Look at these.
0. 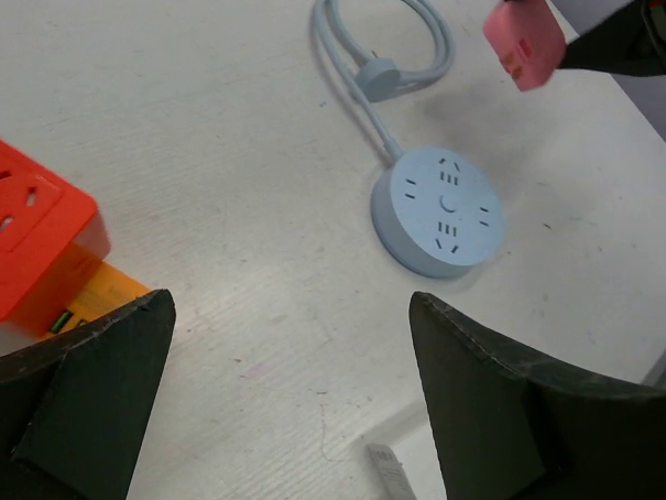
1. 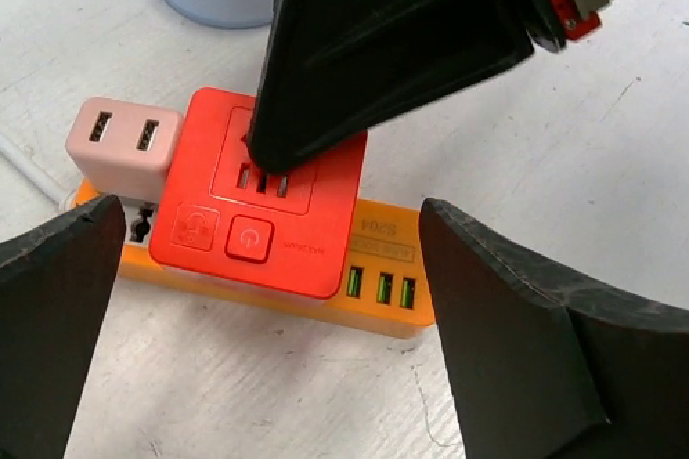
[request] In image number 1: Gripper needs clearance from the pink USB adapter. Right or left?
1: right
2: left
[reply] 1: right
